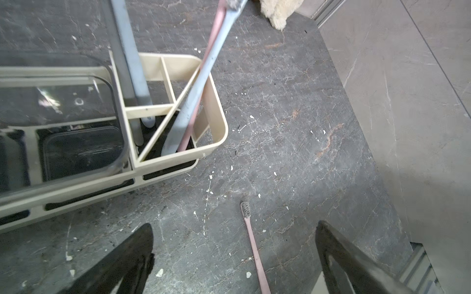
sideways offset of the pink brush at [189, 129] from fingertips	left by 0.051 m
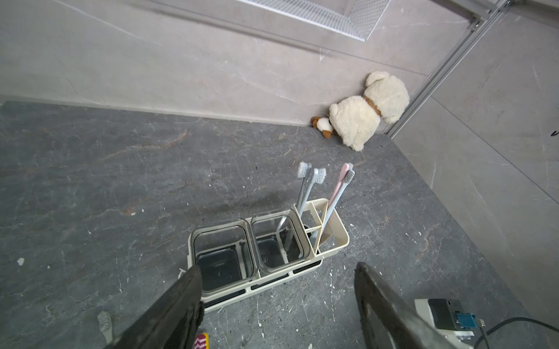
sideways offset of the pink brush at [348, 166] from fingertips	right by 0.109 m
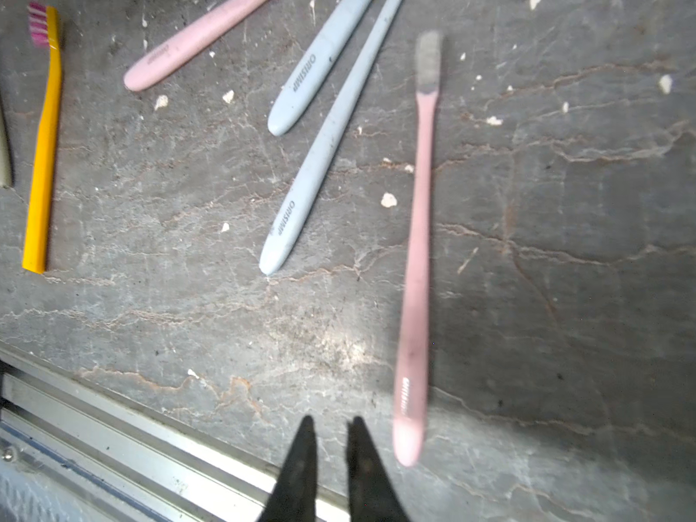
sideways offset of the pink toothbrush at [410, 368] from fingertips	right by 0.036 m
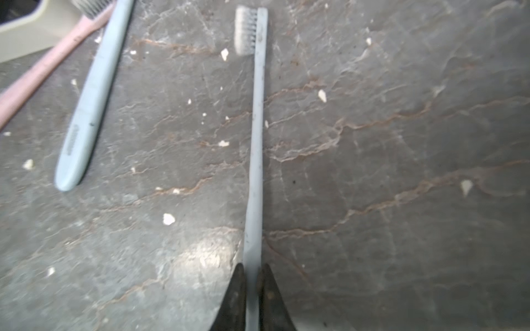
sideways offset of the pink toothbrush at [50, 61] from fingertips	left by 0.135 m
